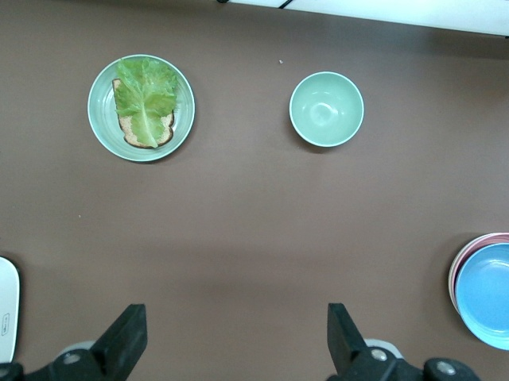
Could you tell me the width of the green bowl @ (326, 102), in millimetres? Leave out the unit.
134
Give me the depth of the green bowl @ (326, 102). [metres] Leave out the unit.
0.581
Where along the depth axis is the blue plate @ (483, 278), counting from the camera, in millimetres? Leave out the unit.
597
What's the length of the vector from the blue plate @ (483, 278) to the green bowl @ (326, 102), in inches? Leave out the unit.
18.1
